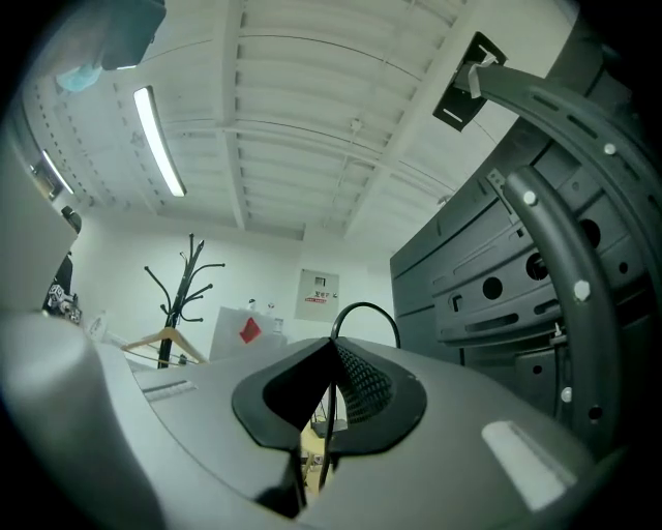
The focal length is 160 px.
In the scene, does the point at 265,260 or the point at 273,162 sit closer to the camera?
the point at 273,162

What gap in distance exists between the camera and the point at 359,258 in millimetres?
2155

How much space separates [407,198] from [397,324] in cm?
174.5

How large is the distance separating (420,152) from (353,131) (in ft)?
2.25

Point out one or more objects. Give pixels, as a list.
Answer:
- coat rack (186, 280)

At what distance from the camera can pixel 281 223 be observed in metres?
2.25

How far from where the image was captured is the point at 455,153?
44.90 inches

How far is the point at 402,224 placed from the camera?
214.4 centimetres

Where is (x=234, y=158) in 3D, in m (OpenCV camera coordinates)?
(-1.003, -1.046, 1.268)

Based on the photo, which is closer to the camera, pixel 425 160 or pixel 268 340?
pixel 268 340

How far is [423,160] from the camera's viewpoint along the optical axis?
1294 millimetres

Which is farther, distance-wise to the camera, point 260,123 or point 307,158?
point 307,158

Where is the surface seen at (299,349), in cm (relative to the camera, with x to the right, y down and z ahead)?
(-2.0, 5.3, 8.6)

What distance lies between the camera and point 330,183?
166.1 cm

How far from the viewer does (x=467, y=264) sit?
197 mm

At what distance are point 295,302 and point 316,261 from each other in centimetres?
58.0

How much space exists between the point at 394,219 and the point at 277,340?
203.4cm

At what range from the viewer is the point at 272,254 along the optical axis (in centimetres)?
201.3
